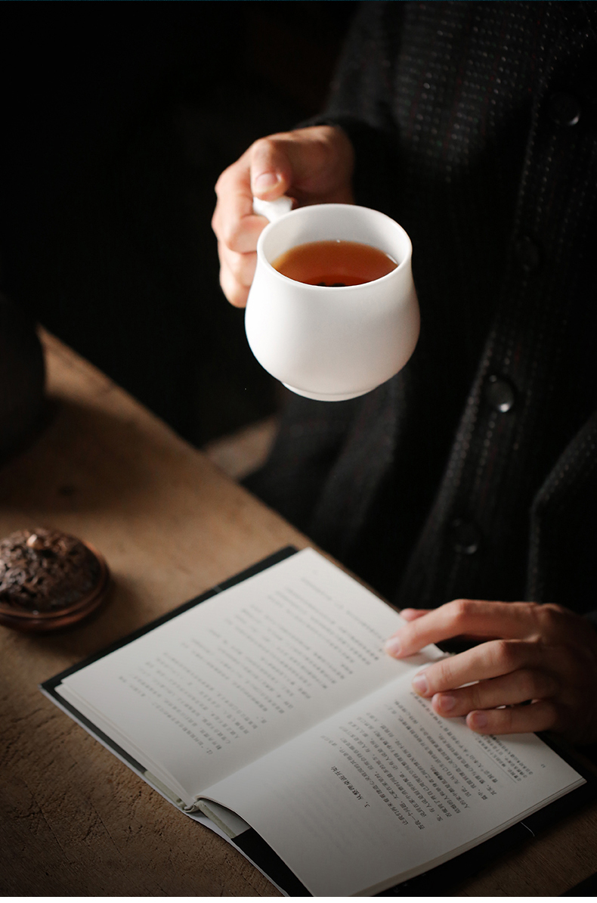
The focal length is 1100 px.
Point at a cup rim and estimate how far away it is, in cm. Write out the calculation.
Position in the image: (332, 288)
Edge pixels: (257, 246), (410, 252)
Span in the image = sqrt((410 - 257)^2 + (252 - 246)^2) = 153 px
Real span ≈ 7.5 cm
Distance = focal length * real span / span in the image = 1100 * 7.5 / 153 = 53.9 cm
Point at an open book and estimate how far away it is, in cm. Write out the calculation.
Position in the image: (307, 734)
Edge pixels: (96, 657), (524, 815)
Span in the image = sqrt((524 - 96)^2 + (815 - 657)^2) = 456 px
Real span ≈ 24.9 cm
Distance = focal length * real span / span in the image = 1100 * 24.9 / 456 = 60.1 cm
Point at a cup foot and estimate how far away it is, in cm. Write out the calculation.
Position in the image: (326, 395)
Edge pixels: (283, 385), (369, 391)
Span in the image = sqrt((369 - 283)^2 + (391 - 385)^2) = 86 px
Real span ≈ 4.6 cm
Distance = focal length * real span / span in the image = 1100 * 4.6 / 86 = 58.8 cm
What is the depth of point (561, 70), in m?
0.652
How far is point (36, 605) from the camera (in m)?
0.648
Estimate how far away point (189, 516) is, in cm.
74.3
